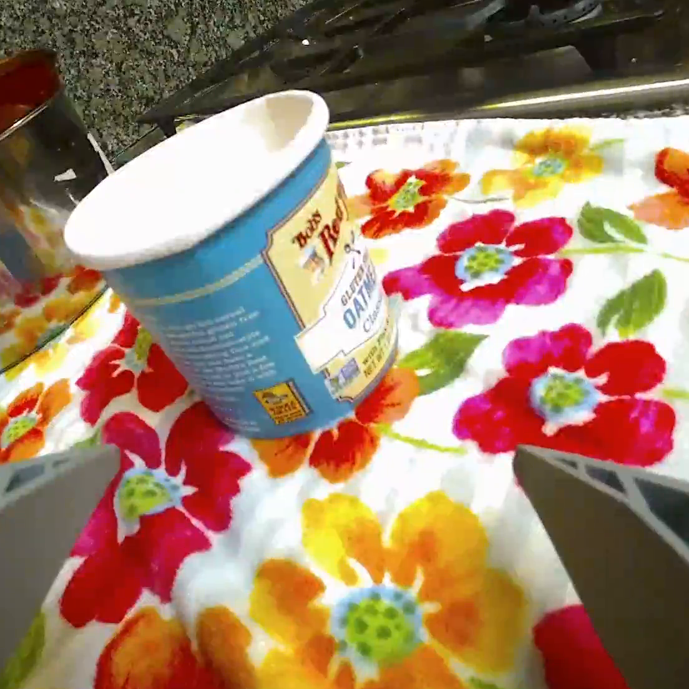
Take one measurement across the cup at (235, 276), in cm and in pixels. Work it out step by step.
Real span ~ 11.4 cm
Edge pixels: (179, 131), (297, 434)
Span in pixels = sqrt((297 - 179)**2 + (434 - 131)**2) = 325 px
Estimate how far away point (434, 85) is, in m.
0.375
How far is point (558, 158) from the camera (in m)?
0.253
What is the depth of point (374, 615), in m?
0.131
